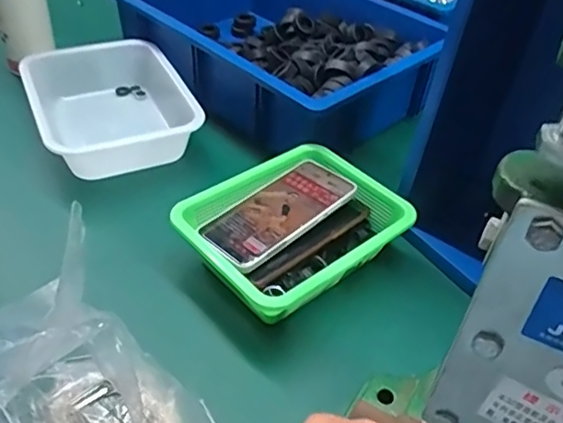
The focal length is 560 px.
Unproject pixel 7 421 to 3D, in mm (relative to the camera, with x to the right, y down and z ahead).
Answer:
(-193, 149, 396)

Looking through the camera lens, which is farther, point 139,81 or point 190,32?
point 139,81

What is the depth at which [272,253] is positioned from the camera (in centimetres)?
53.2

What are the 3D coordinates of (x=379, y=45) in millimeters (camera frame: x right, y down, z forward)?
(139, -235, 795)

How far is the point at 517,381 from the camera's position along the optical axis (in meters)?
0.21

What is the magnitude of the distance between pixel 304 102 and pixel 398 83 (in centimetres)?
16.4

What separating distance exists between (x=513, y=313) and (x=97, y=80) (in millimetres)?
732

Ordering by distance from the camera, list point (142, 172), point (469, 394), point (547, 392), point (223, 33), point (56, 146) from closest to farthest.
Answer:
point (547, 392) → point (469, 394) → point (56, 146) → point (142, 172) → point (223, 33)

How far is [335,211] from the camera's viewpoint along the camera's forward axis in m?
0.58

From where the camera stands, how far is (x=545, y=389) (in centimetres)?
20.5

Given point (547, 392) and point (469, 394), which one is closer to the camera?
point (547, 392)

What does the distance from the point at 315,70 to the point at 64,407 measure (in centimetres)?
47.3

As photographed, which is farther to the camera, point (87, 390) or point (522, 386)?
point (87, 390)

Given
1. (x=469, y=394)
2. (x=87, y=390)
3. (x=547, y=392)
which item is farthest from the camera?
(x=87, y=390)

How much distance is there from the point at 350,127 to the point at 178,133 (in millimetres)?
213

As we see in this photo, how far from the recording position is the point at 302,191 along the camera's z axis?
59.6 cm

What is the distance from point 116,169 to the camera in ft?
2.21

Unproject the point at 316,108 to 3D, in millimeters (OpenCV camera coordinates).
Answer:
(39, -113, 617)

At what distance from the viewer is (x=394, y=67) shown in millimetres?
690

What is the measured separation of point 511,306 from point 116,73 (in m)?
0.73

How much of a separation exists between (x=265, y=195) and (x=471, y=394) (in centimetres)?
38.8

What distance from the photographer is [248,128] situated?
70.2 cm

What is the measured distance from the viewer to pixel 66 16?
1.00 meters
